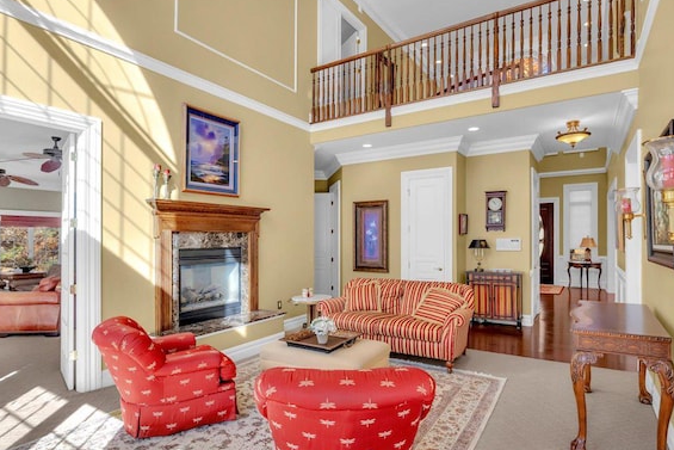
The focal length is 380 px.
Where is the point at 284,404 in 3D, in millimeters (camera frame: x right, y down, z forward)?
(-221, 756, 1598)

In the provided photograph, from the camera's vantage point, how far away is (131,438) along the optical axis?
2719mm

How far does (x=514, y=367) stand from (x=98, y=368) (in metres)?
4.35

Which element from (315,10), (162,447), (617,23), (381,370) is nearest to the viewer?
(381,370)

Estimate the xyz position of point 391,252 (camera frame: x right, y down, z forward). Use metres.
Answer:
(1.02, 0.51, 7.04)

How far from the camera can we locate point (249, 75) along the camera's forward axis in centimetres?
534

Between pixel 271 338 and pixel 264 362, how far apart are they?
1701mm

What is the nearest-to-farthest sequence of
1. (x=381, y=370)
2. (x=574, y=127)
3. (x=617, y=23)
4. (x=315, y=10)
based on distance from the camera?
(x=381, y=370) → (x=617, y=23) → (x=574, y=127) → (x=315, y=10)

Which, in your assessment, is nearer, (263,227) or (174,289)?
(174,289)

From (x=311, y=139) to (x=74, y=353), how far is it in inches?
173

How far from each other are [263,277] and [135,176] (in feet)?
6.98

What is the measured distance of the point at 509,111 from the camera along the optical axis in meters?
4.93

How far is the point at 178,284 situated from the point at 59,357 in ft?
6.21

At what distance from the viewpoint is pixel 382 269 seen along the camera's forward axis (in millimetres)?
7115

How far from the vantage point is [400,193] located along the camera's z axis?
22.8 ft

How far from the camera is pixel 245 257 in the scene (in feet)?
16.9

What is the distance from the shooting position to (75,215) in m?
3.65

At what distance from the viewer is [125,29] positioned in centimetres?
397

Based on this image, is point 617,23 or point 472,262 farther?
point 472,262

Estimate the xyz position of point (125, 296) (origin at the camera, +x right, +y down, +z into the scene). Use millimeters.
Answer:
(-2121, 724, 3872)

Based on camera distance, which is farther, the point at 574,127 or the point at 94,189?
the point at 574,127

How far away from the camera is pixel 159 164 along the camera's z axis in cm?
423

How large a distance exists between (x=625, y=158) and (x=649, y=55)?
2.06 m
